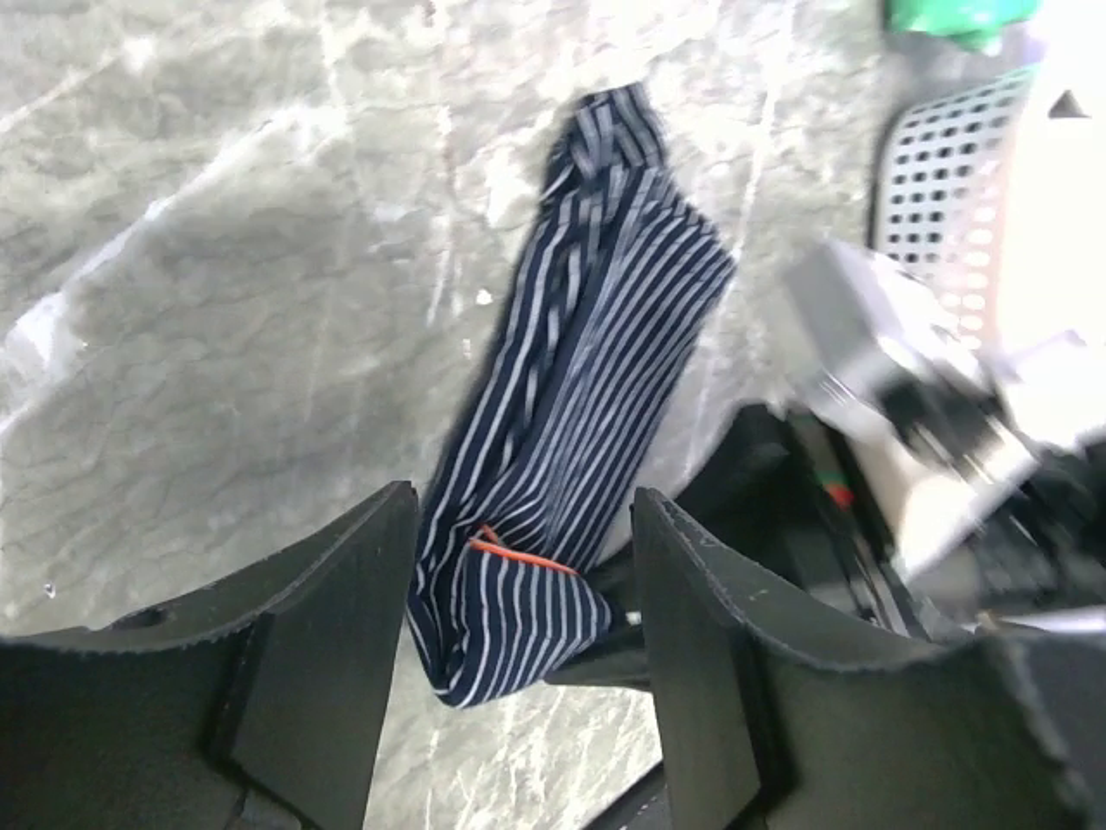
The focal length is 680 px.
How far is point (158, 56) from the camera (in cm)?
15.3
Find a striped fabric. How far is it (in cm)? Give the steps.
Position in the image: (624, 268)
Edge pixels: (469, 704), (663, 145)
Apparent size = sqrt((663 - 469)^2 + (704 - 145)^2) = 592 px
Physical size: about 21.9 cm
Depth = focal length * physical size / apparent size = 680 * 21.9 / 592 = 25.2 cm
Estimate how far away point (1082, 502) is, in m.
0.19
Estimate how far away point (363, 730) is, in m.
0.11
